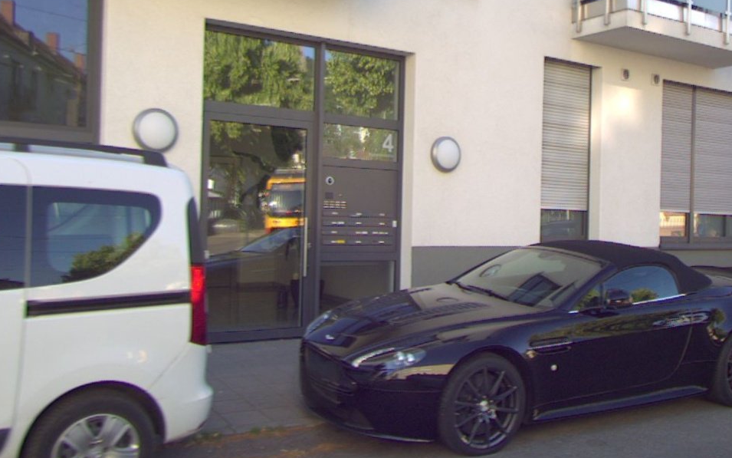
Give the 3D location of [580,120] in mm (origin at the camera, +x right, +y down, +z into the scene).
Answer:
(2996, -1444, 10231)

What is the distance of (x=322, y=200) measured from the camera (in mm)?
8343

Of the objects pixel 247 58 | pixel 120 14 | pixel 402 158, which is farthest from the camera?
pixel 247 58

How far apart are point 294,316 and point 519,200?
322 cm

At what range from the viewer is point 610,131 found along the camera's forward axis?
403 inches

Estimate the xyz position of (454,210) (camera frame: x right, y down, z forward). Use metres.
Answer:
(1.08, -0.21, 8.98)

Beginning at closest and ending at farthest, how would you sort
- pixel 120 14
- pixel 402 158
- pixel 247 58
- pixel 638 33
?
1. pixel 120 14
2. pixel 402 158
3. pixel 638 33
4. pixel 247 58

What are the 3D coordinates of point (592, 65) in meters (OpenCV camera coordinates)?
(3.14, -2.15, 10.09)

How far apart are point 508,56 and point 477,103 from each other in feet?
2.54

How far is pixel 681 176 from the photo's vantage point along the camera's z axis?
37.1 feet

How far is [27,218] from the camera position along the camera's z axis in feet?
12.6

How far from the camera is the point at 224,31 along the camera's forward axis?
1009 centimetres

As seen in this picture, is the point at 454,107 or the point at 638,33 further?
the point at 638,33

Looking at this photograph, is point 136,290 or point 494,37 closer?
point 136,290

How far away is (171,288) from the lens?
13.8 feet

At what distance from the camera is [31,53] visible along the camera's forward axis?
11.1 meters

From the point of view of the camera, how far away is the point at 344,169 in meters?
8.46

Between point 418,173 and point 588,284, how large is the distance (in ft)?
11.2

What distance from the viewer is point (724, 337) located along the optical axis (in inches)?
237

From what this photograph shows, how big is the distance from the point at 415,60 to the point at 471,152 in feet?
4.18

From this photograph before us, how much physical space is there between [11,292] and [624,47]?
887 centimetres

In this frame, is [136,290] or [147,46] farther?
[147,46]

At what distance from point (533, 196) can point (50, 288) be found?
6792mm
